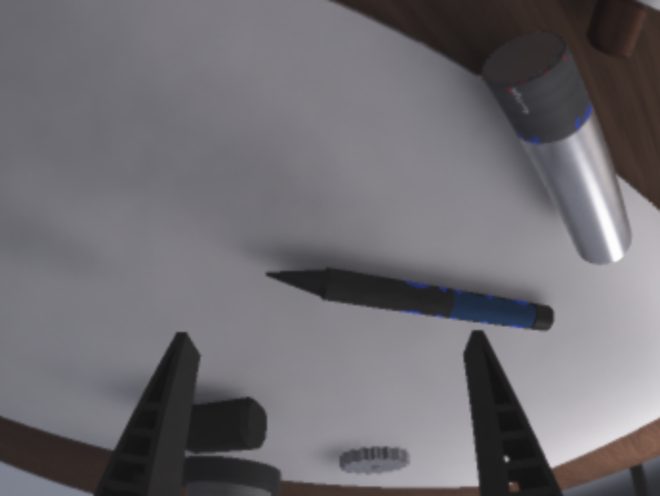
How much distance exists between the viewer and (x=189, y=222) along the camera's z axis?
113mm

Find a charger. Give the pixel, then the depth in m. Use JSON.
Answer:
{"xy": [227, 426], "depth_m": 0.184}

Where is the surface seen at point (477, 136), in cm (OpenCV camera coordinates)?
(3.5, -2.7, 9.2)

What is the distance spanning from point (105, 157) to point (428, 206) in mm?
86

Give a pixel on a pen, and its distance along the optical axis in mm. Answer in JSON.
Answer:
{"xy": [416, 298], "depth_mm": 125}

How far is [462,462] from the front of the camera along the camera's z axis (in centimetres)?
31.8

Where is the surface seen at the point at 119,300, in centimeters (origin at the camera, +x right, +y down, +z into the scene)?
(-7.8, 1.8, 14.0)

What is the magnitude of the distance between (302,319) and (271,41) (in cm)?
9.7

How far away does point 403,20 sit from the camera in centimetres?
7.5

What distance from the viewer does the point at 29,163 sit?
0.094m

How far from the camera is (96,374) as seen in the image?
7.37 inches

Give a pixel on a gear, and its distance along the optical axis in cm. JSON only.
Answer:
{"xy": [374, 456], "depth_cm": 25.9}

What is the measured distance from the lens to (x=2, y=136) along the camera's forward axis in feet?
0.286

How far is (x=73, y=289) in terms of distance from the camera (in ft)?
0.443

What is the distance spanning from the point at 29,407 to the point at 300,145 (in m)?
0.294

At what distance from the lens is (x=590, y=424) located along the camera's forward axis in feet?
0.883

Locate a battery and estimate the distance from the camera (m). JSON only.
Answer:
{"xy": [561, 140], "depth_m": 0.071}
